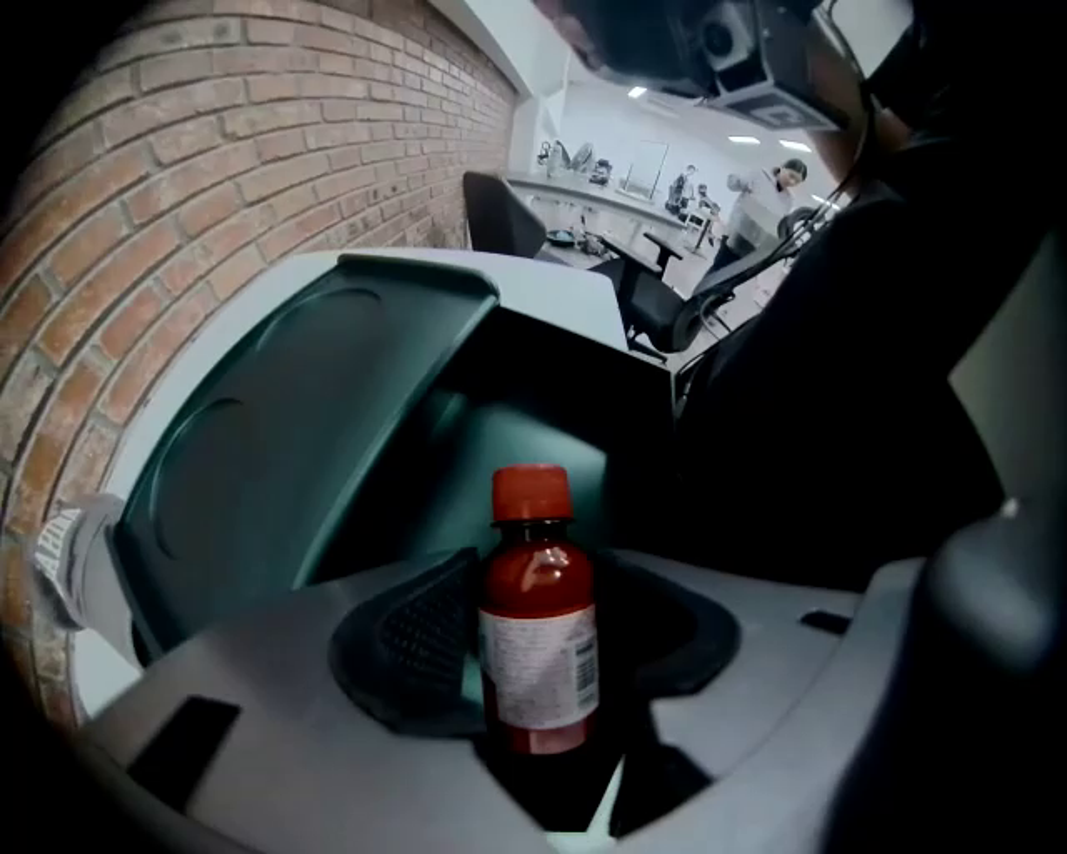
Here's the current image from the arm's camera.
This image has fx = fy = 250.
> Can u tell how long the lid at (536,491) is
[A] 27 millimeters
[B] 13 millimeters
A
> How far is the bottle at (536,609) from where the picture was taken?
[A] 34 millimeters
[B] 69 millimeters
B
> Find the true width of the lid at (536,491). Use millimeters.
19 millimeters
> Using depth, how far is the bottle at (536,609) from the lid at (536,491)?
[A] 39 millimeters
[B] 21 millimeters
A
